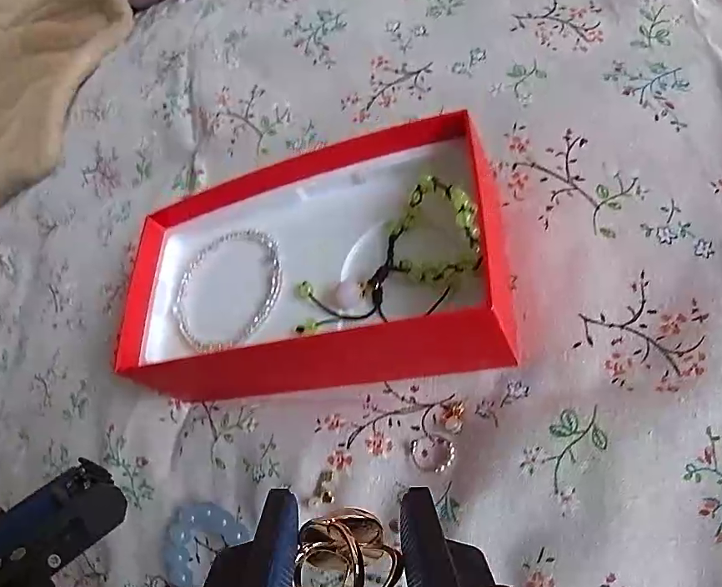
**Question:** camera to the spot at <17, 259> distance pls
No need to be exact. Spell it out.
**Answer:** Five hundred two millimetres

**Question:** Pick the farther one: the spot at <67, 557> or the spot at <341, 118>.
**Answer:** The spot at <341, 118>

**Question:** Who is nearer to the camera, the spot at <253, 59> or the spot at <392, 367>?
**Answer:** The spot at <392, 367>

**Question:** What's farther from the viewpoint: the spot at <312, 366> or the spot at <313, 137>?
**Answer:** The spot at <313, 137>

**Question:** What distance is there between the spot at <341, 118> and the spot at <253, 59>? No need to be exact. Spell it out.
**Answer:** One hundred two millimetres

